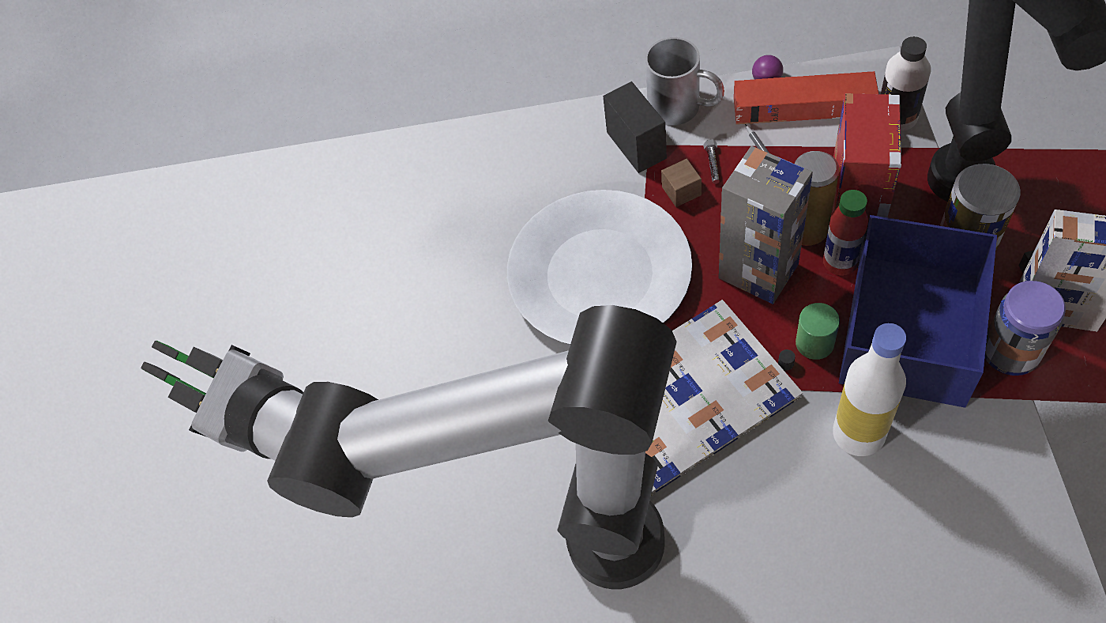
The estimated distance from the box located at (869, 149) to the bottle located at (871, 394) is one foot.
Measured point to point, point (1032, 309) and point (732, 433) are one foot apart.
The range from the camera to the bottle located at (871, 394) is four feet.
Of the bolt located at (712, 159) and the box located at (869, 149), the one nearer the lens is the box.
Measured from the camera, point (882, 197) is four feet away.
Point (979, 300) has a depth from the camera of four feet.
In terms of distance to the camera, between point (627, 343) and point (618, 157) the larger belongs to point (618, 157).
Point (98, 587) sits four feet from the camera.
